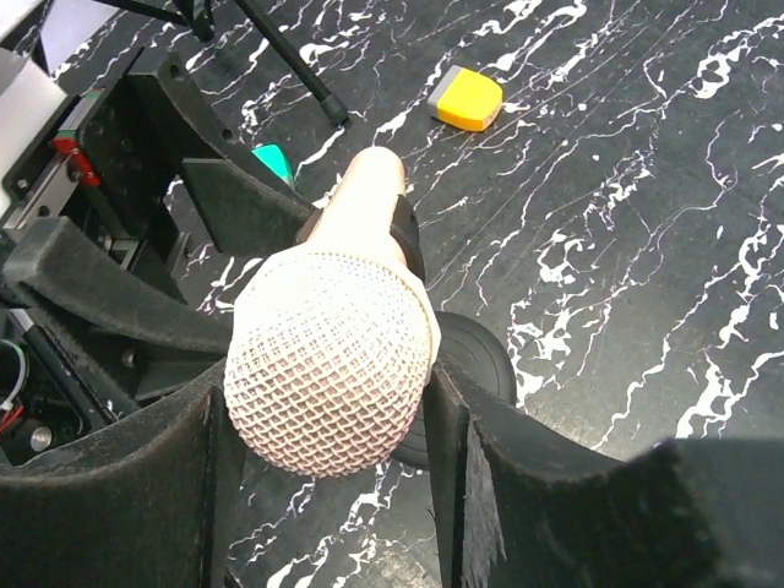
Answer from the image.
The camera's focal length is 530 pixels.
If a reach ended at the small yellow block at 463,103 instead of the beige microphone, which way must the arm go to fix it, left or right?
Left.
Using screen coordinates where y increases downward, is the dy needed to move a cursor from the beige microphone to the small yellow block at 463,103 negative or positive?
Negative.
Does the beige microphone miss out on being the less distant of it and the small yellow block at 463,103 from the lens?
No.
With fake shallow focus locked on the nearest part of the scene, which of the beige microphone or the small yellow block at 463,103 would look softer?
The small yellow block.
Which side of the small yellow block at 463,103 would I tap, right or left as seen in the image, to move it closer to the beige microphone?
Right.
